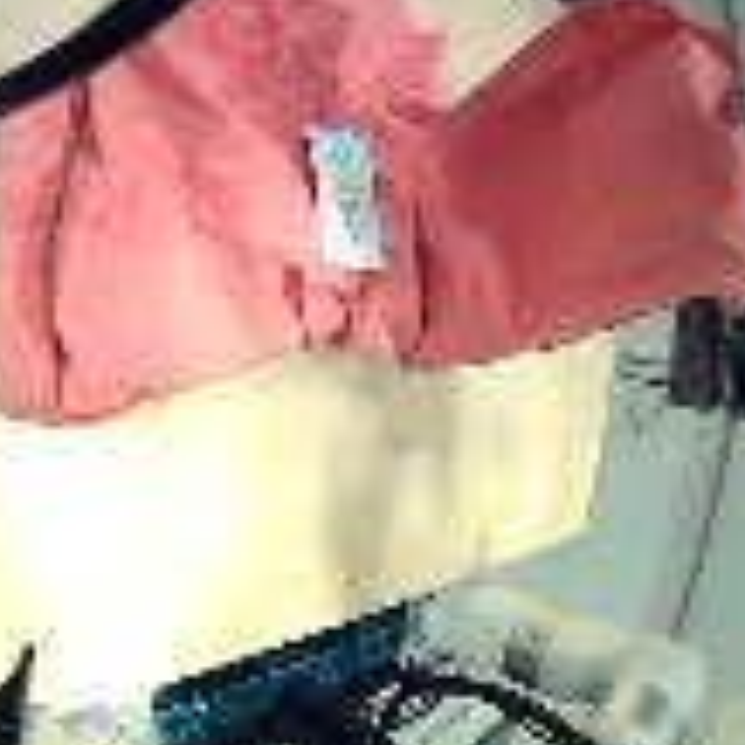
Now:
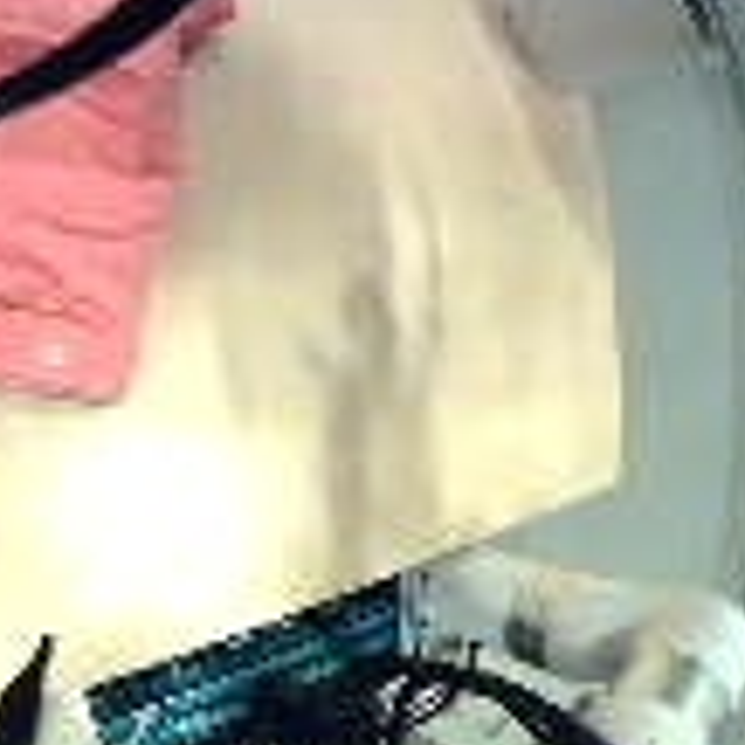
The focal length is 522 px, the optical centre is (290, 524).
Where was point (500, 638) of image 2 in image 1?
[499, 657]
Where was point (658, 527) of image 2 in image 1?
[602, 571]
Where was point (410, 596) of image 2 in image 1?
[416, 620]
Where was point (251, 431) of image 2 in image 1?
[347, 464]
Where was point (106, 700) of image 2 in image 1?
[167, 693]
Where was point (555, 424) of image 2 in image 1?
[552, 479]
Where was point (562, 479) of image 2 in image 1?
[548, 526]
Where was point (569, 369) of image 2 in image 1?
[570, 432]
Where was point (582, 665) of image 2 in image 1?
[572, 681]
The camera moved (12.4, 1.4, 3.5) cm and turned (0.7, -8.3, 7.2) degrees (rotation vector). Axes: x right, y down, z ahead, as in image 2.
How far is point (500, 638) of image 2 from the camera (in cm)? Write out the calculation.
In image 1: (499, 657)
Lens distortion: too large to triangulate
Estimated depth ≈ 45.9 cm
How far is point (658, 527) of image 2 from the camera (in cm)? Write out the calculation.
In image 1: (602, 571)
Lens distortion: too large to triangulate
Estimated depth ≈ 103.6 cm
